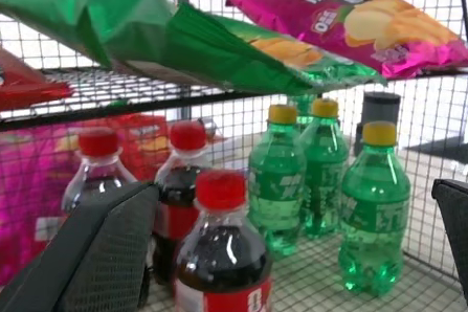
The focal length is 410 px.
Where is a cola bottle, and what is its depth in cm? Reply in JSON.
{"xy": [222, 276], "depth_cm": 23.3}
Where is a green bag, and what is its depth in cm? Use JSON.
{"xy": [127, 27], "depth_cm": 15.3}
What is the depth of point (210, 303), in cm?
23.4
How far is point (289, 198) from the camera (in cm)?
39.9
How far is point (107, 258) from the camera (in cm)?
7.2
